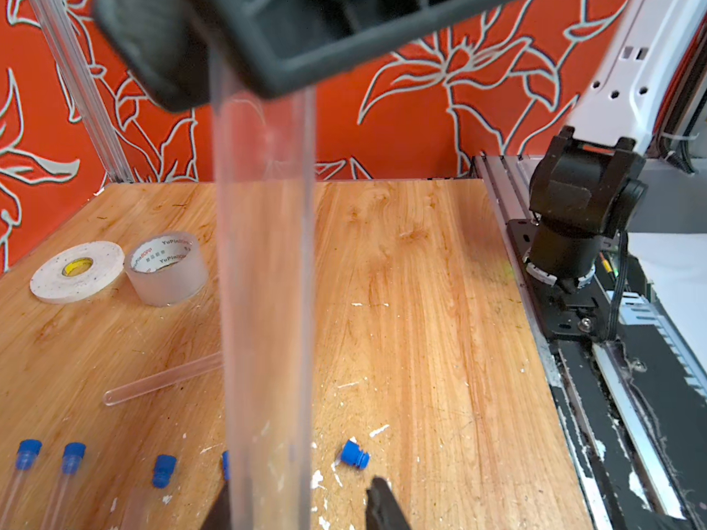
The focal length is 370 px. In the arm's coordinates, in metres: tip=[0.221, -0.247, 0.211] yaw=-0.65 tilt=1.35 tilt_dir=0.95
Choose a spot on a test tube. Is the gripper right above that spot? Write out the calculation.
Test tube: at (31, 446)
Going straight down, the gripper lands: below the image
Error right in the image ≈ -0.280 m
Error up in the image ≈ 0.132 m
Image right, in the arm's axes = (cos(yaw), sin(yaw)) = (cos(-0.65), sin(-0.65)) = (0.796, -0.605)
Image up, in the arm's axes = (-sin(yaw), cos(yaw)) = (0.605, 0.796)
Move = error right * image right + error up * image up = -0.280 * (0.796, -0.605) + 0.132 * (0.605, 0.796) = (-0.143, 0.274) m
Target = tip + move = (0.221, -0.247) + (-0.143, 0.274) = (0.078, 0.027) m
Distance to move = sqrt((-0.143)^2 + 0.274^2) = 0.309 m
Lined up (within 0.02 m)? 0.309 >= 0.02, so no
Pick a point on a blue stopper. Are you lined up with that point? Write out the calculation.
Blue stopper: at (352, 455)
Going straight down, the gripper lands: below the image
Error right in the image ≈ 0.007 m
Error up in the image ≈ 0.108 m
Image right, in the arm's axes = (cos(yaw), sin(yaw)) = (cos(-0.65), sin(-0.65)) = (0.796, -0.605)
Image up, in the arm's axes = (-sin(yaw), cos(yaw)) = (0.605, 0.796)
Move = error right * image right + error up * image up = 0.007 * (0.796, -0.605) + 0.108 * (0.605, 0.796) = (0.071, 0.082) m
Target = tip + move = (0.221, -0.247) + (0.071, 0.082) = (0.292, -0.165) m
Distance to move = sqrt(0.071^2 + 0.082^2) = 0.108 m
Lined up (within 0.02 m)? 0.108 >= 0.02, so no
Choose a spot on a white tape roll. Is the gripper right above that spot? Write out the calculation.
White tape roll: at (164, 275)
Going straight down, the gripper lands: below the image
Error right in the image ≈ -0.201 m
Error up in the image ≈ 0.314 m
Image right, in the arm's axes = (cos(yaw), sin(yaw)) = (cos(-0.65), sin(-0.65)) = (0.796, -0.605)
Image up, in the arm's axes = (-sin(yaw), cos(yaw)) = (0.605, 0.796)
Move = error right * image right + error up * image up = -0.201 * (0.796, -0.605) + 0.314 * (0.605, 0.796) = (0.030, 0.372) m
Target = tip + move = (0.221, -0.247) + (0.030, 0.372) = (0.251, 0.125) m
Distance to move = sqrt(0.030^2 + 0.372^2) = 0.373 m
Lined up (within 0.02 m)? 0.373 >= 0.02, so no
